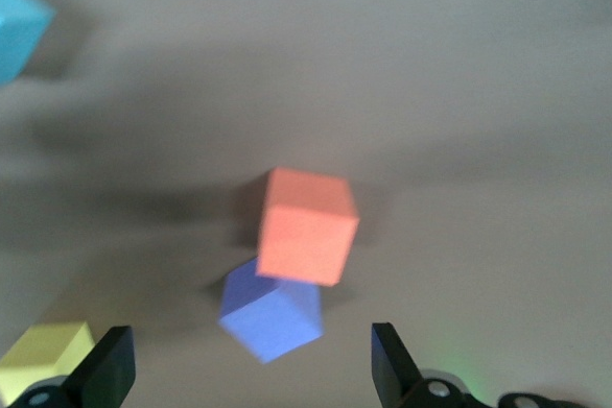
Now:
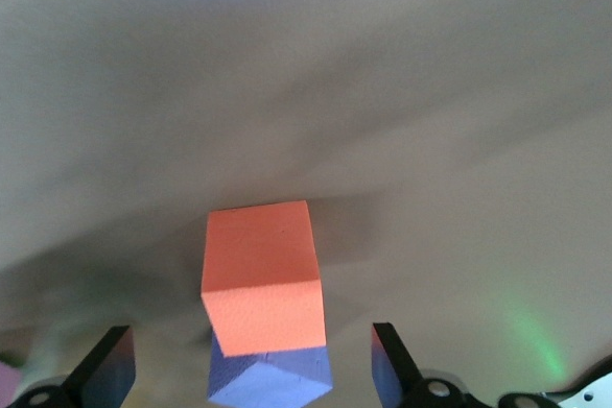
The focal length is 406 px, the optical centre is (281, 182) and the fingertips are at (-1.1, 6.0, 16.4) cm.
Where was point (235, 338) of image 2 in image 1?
[275, 253]
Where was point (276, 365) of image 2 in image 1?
[288, 299]
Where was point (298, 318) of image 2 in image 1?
[327, 249]
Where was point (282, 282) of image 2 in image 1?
[329, 212]
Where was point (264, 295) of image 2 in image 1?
[313, 219]
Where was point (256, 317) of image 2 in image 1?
[299, 238]
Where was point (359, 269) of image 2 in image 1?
[362, 253]
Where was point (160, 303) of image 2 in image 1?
[195, 238]
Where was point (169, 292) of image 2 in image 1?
[208, 233]
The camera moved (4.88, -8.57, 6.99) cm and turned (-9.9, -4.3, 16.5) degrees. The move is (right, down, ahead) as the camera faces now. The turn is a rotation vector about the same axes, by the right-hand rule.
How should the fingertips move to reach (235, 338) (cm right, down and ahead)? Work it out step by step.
Match in image 1: (275, 253)
Lens distortion: small
Without the rotation = (275, 253) rotated by (9.9, 4.3, -16.5) degrees = (315, 178)
Parallax in y = 178 - 338 = -160 px
Pixels from centre = 178 - 182 = -4 px
Depth = (focal length · move down - pixels from centre · move ahead) / parallax = (406 · (-8.57) - (-4) · 6.99) / (-160) = (-3479.42 - (-27.96)) / (-160) = -3451.46 / (-160) = 21.6 cm
Right of the camera = (x - centre x) · depth / focal length = (235 - 281) · 21.6 / 406 = -2.4 cm
Down from the camera = (y - centre y) · depth / focal length = (338 - 182) · 21.6 / 406 = 8.3 cm
From the fingertips = (right, down, depth) - fingertips = (-2.4, 8.3, 21.6) - (-1.1, 6.0, 16.4) = (-1.3, 2.3, 5.2) cm
Would closing now pinch that exact spot? no
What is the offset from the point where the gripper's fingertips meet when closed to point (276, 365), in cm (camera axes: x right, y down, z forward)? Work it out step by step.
Match in image 1: (288, 299)
Lens distortion: small
Without the rotation = (288, 299) rotated by (9.9, 4.3, -16.5) degrees = (340, 217)
Parallax in y = 217 - 365 = -148 px
Pixels from centre = 217 - 182 = 35 px
Depth = (focal length · move down - pixels from centre · move ahead) / parallax = (406 · (-8.57) - 35 · 6.99) / (-148) = (-3479.42 - 244.65) / (-148) = -3724.07 / (-148) = 25.2 cm
Right of the camera ≈ -0.3 cm
Down from the camera ≈ 11.5 cm
From the fingertips = (right, down, depth) - fingertips = (-0.3, 11.5, 25.2) - (-1.1, 6.0, 16.4) = (0.8, 5.5, 8.8) cm
Would closing now pinch that exact spot? no
